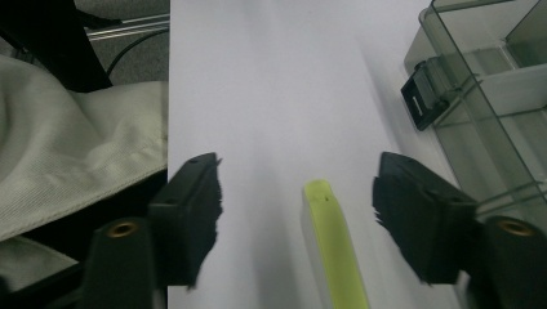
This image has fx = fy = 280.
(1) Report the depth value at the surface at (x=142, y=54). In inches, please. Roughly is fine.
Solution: about 42 inches
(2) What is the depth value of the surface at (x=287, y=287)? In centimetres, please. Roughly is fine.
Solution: about 13 centimetres
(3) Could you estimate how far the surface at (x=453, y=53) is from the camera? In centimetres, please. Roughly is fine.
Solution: about 12 centimetres
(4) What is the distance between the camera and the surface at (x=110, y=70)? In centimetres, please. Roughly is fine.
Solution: about 103 centimetres
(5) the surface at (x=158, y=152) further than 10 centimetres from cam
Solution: yes
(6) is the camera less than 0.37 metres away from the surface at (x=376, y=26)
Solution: yes
